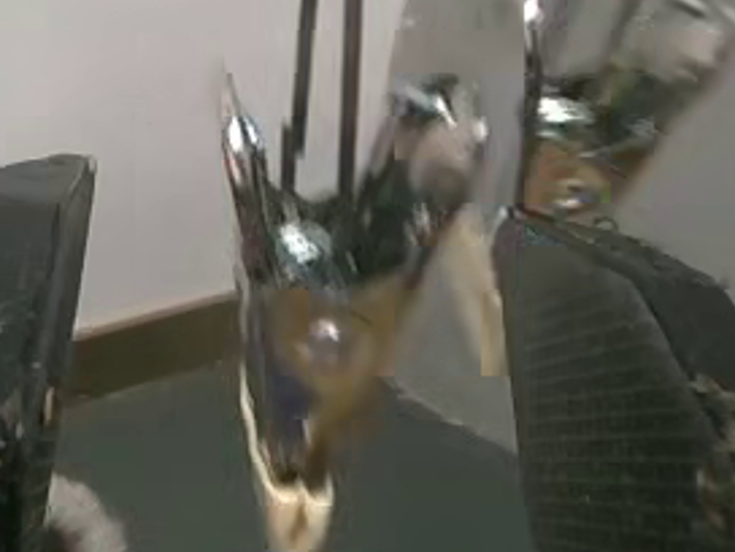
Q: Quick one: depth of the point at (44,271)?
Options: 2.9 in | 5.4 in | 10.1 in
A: 2.9 in
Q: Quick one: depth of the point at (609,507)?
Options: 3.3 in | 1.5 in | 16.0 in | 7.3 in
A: 3.3 in
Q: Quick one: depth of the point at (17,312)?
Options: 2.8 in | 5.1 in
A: 2.8 in
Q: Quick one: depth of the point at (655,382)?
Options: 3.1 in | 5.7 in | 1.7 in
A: 3.1 in
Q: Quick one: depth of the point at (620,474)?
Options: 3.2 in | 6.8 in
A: 3.2 in
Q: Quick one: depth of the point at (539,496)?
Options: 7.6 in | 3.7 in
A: 3.7 in
